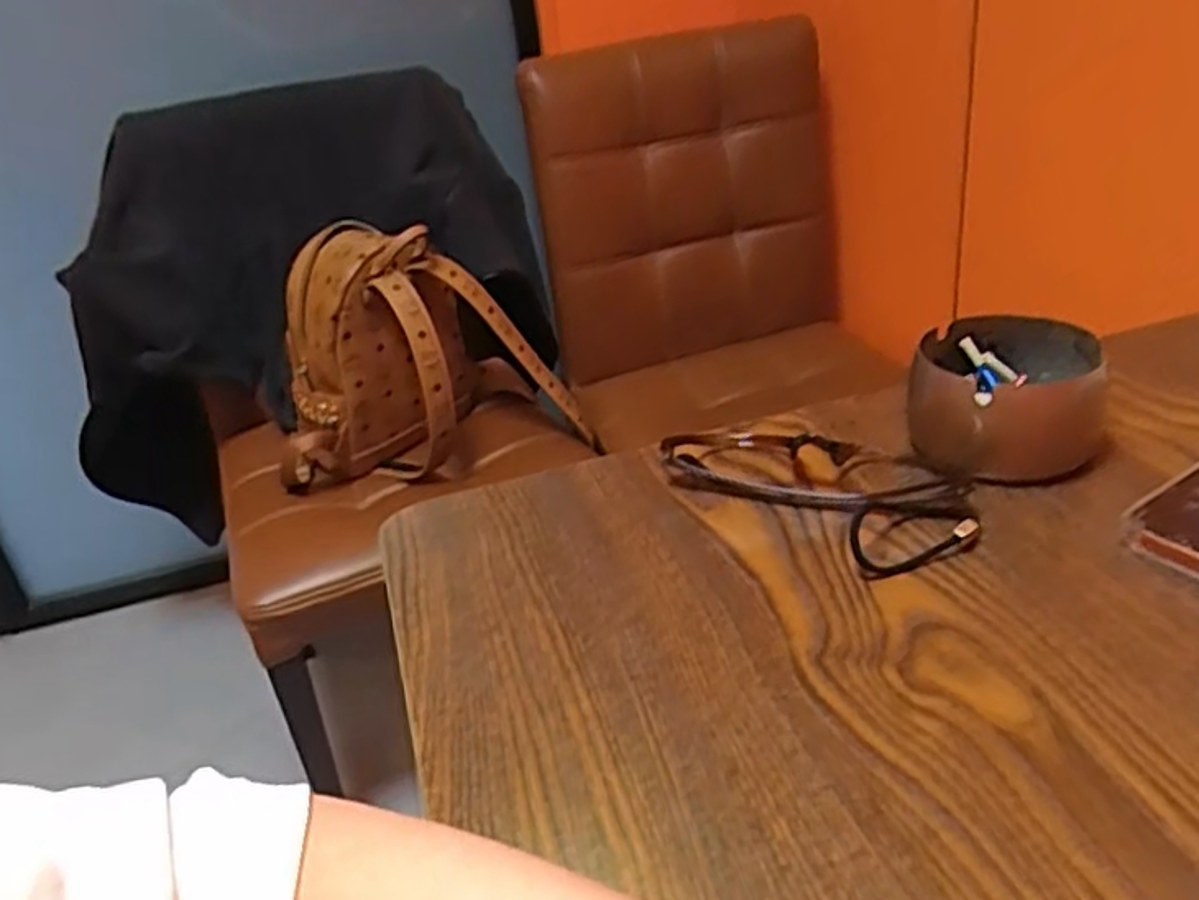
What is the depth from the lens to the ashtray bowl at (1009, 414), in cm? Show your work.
Edges: (906, 398), (1107, 398)
True size across the view ≈ 9.7 cm
Size in the image = 1107 - 906 = 201 px
Focal length ≈ 960 px
Distance = focal length × true size / size in the image = 960 × 9.7 / 201 = 46.3 cm
